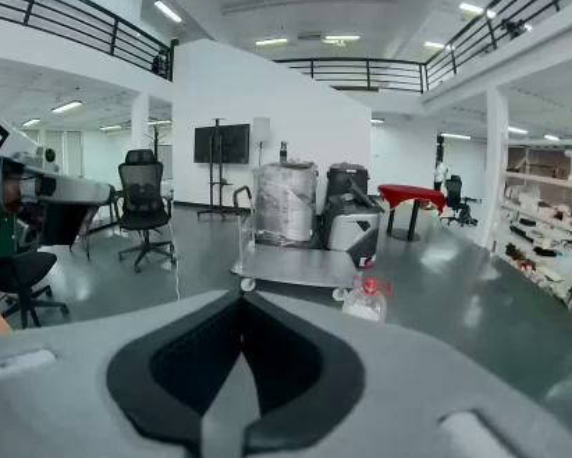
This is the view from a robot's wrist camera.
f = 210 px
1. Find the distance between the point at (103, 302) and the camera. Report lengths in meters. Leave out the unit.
1.305
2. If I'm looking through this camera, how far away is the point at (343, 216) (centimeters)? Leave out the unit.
219.5
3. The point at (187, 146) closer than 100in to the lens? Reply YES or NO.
NO.
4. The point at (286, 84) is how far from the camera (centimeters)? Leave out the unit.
318.7
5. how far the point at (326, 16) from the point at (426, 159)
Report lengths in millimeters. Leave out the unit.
5423
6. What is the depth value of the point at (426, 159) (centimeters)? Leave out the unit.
574.1
